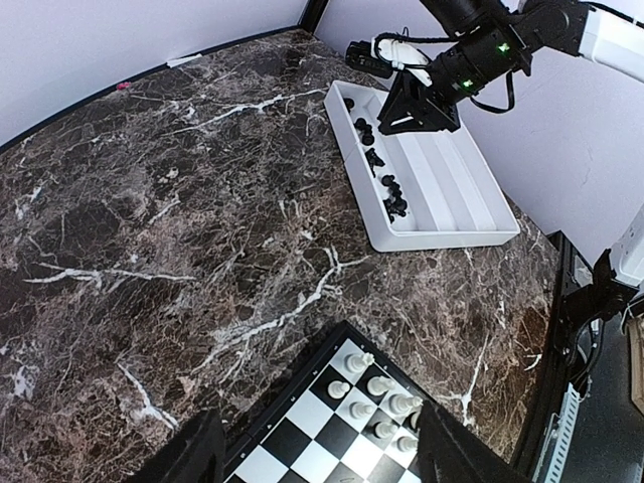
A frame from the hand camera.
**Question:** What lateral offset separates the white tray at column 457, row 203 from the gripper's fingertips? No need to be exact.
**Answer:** Right by 20 cm.

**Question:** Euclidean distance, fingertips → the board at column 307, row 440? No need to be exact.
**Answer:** 20 cm.

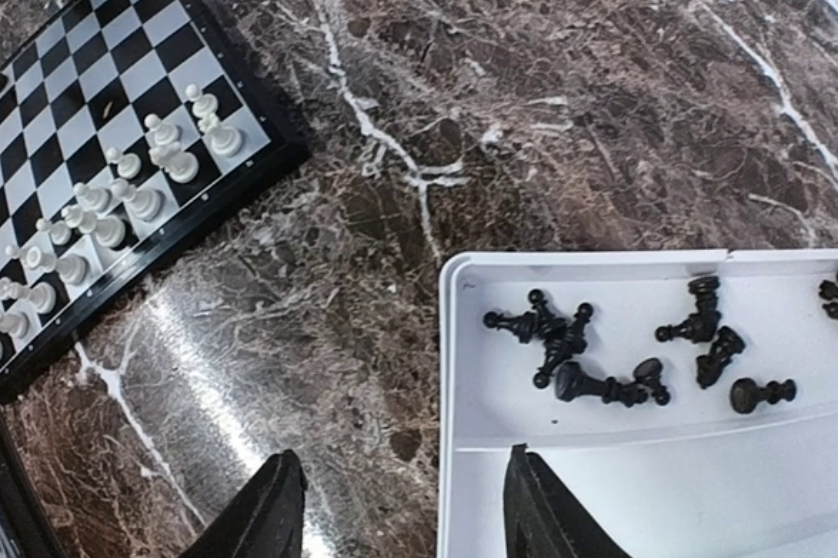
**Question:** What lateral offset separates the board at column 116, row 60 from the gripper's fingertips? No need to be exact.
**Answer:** Left by 21 cm.

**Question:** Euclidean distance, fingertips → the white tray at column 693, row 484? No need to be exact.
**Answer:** 19 cm.

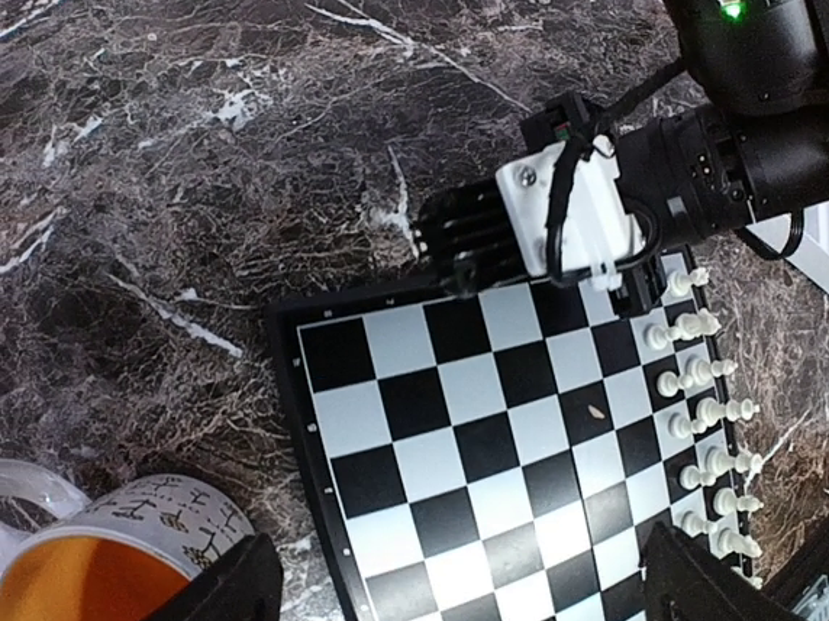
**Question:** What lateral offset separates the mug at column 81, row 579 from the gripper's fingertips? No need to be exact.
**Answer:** Left by 11 cm.

